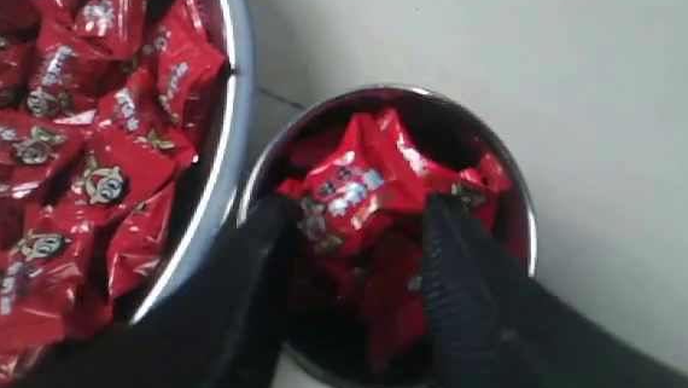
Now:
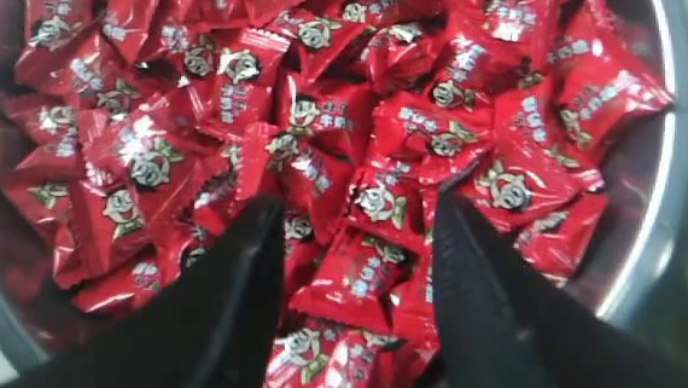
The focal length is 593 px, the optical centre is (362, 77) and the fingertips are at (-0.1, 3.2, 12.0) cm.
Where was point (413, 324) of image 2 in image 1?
out of view
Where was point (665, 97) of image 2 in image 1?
[221, 62]
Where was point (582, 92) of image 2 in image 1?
[166, 74]
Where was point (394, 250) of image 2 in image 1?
out of view
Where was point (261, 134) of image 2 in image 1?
out of view
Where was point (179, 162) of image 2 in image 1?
out of view
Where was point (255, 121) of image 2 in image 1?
out of view
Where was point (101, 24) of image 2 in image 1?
out of view
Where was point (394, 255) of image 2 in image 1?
out of view
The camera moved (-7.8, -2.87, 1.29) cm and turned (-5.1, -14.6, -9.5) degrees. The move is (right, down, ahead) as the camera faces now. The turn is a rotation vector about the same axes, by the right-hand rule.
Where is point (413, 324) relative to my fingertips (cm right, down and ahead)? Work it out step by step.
Same point in image 1: out of view, so can't triangulate
Depth ~ 17.0 cm
Right of the camera = (x - centre x) * depth / focal length = (413 - 362) * 17.0 / 593 = 1.5 cm
Down from the camera = (y - centre y) * depth / focal length = (324 - 77) * 17.0 / 593 = 7.1 cm
Offset = (right, down, depth) - fingertips = (1.5, 7.1, 17.0) - (-0.1, 3.2, 12.0) = (1.6, 3.9, 5.0) cm
Between the fingers? no
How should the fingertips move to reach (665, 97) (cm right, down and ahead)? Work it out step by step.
Same point in image 1: (221, 62)
Lens distortion: small
With the camera's turn undone = (221, 62) rotated by (5.1, 14.6, 9.5) degrees = (382, 0)
Disparity in x = 382 - 665 = -283 px
Pixels from centre = 382 - 362 = 20 px
Depth = (focal length * move right - pixels from centre * move ahead) / disparity = (593 * (-7.8) - 20 * 1.29) / (-283) = (-4625.4 - 25.8) / (-283) = -4651.2 / (-283) = 16.4 cm
Right of the camera = (x - centre x) * depth / focal length = (665 - 362) * 16.4 / 593 = 8.4 cm
Down from the camera = (y - centre y) * depth / focal length = (97 - 77) * 16.4 / 593 = 0.6 cm
Offset = (right, down, depth) - fingertips = (8.4, 0.6, 16.4) - (-0.1, 3.2, 12.0) = (8.5, -2.6, 4.4) cm
Between the fingers? no
